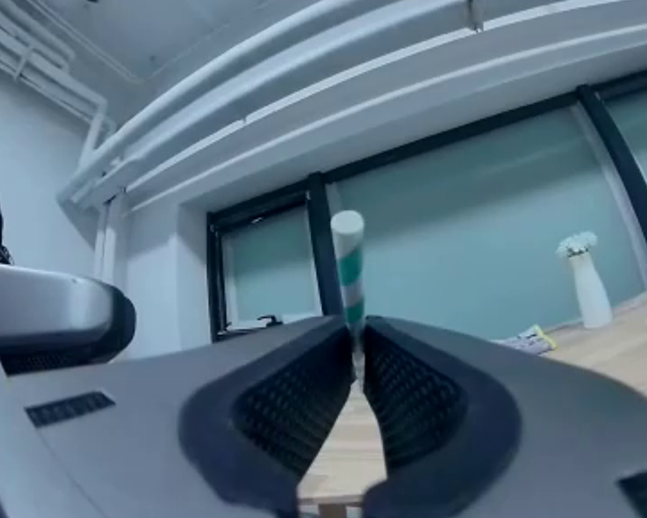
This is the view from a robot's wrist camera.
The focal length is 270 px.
Prompt: Tell me which of point (297, 58) and the white bottle at (590, 281) is more distant from the lens.
Response: Point (297, 58)

Prompt: What's the distance to point (372, 204) from the camera position?
Response: 1.46 m

Prompt: ok so point (243, 279) and point (453, 72), which one is further away from the camera in this shot
Response: Point (243, 279)

Prompt: Point (554, 322): more than 2 m from the lens or not? Return a boolean.
Response: False

Prompt: How far away does point (304, 268) sit from the point where this was shot?
Response: 1.61 m

Prompt: Let me know the depth of point (304, 164).
Response: 1.42 m

